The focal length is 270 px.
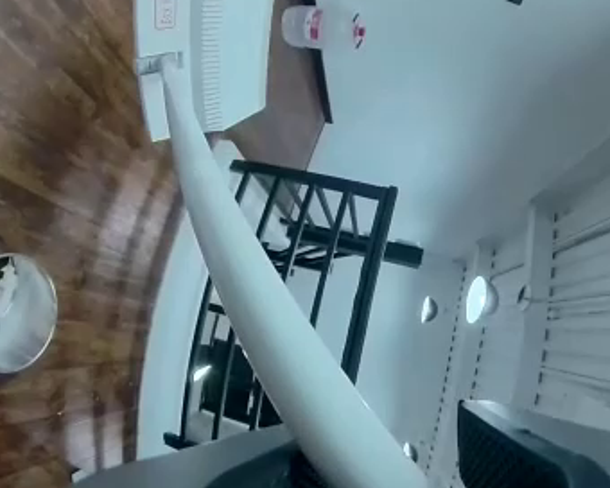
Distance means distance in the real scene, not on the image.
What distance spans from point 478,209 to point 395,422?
174.11 inches

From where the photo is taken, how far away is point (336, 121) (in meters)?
3.057

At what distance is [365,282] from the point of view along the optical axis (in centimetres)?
113.1

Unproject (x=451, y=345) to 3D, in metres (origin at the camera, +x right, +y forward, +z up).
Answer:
(2.794, 4.571, -2.047)

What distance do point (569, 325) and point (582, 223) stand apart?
1091mm

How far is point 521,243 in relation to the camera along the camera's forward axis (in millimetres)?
3102

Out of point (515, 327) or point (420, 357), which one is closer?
point (515, 327)

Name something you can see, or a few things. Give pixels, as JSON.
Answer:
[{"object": "curved handle", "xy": [266, 336]}]

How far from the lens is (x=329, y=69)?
7.634 ft

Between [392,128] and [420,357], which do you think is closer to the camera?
[392,128]

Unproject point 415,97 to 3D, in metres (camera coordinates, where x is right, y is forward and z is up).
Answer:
(0.927, 2.233, 1.396)

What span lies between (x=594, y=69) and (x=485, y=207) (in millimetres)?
2676

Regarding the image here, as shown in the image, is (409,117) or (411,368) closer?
(409,117)

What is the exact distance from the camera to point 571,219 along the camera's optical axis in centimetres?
193.6

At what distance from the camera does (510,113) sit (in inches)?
72.45

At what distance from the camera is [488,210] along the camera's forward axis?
3.476 meters

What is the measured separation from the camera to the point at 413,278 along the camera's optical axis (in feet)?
16.495

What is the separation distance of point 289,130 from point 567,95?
228.6 centimetres
